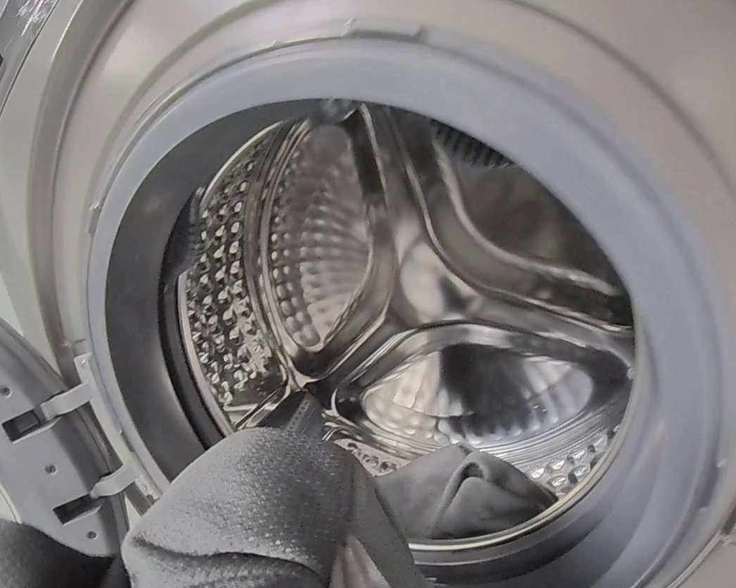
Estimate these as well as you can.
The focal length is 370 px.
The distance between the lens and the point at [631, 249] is 8.4 cm.
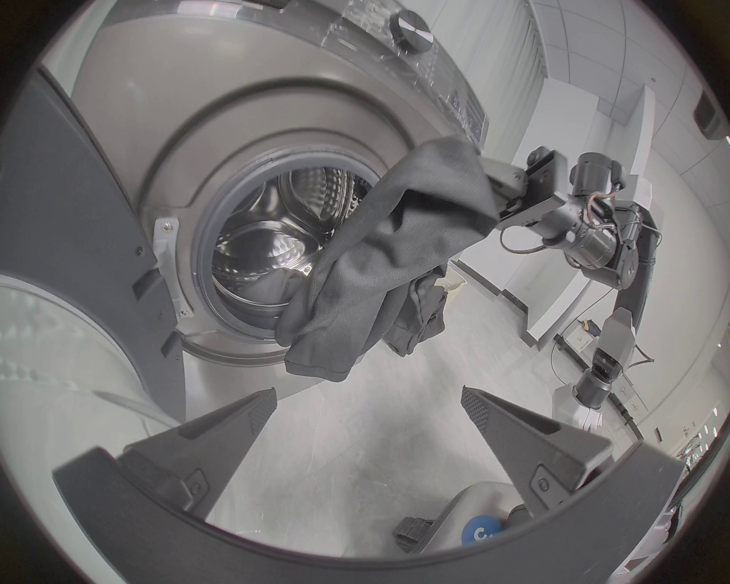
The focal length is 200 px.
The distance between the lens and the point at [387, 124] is 20.2 cm.
